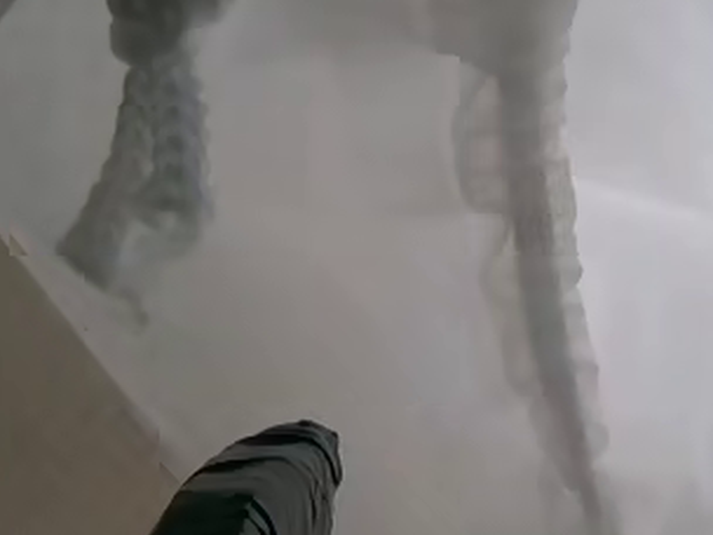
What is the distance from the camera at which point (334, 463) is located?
0.339 feet

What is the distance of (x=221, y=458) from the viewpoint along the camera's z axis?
90mm

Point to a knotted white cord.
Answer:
(519,158)

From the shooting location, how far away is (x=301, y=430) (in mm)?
101

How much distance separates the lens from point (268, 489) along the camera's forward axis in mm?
79
